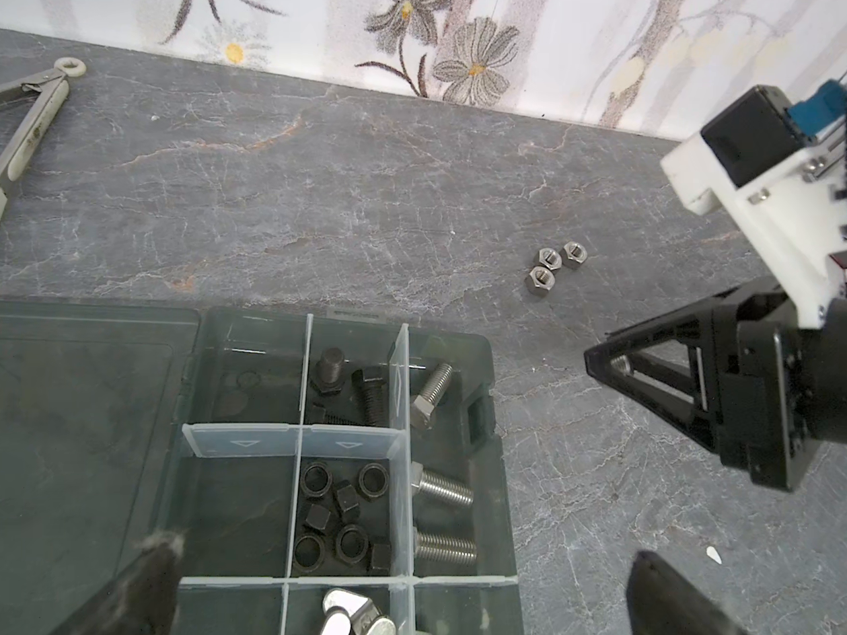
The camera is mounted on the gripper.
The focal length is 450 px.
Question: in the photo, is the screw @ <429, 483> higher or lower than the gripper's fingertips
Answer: higher

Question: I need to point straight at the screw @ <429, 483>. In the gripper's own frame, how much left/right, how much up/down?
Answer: 21 millimetres right; 142 millimetres down

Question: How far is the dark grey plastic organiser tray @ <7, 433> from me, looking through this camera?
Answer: 275 millimetres

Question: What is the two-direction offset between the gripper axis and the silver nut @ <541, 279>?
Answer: 140 millimetres right; 81 millimetres down

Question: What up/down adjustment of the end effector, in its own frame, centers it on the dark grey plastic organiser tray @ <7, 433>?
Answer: 98 millimetres down

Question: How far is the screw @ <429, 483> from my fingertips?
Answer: 213 millimetres

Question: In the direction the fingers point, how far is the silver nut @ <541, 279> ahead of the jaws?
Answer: 339 millimetres

